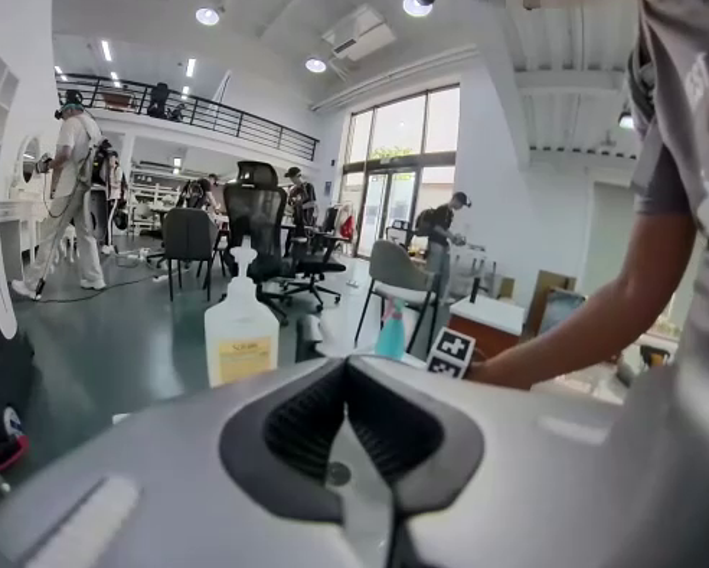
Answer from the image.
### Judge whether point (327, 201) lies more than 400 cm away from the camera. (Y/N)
Y

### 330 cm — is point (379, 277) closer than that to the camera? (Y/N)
Y

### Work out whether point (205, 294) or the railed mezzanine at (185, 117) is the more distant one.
the railed mezzanine at (185, 117)

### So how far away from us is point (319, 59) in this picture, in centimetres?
342.0 cm

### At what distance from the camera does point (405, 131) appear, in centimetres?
447.2 cm

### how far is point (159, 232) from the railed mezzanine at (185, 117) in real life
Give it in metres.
4.090 m

